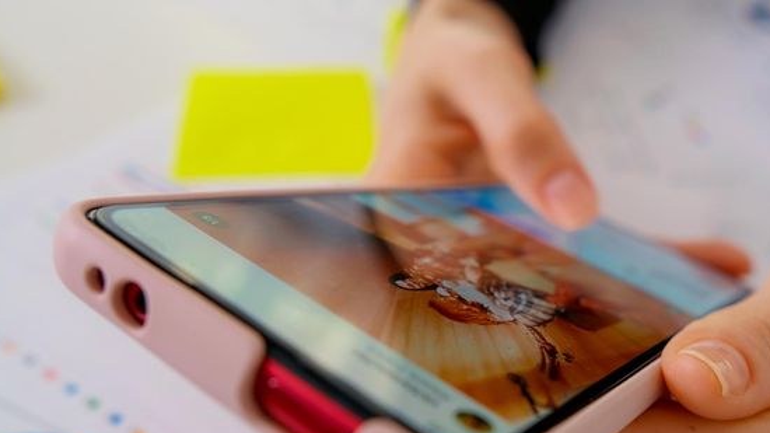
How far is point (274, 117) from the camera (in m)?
0.481
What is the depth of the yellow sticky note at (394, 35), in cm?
57.6
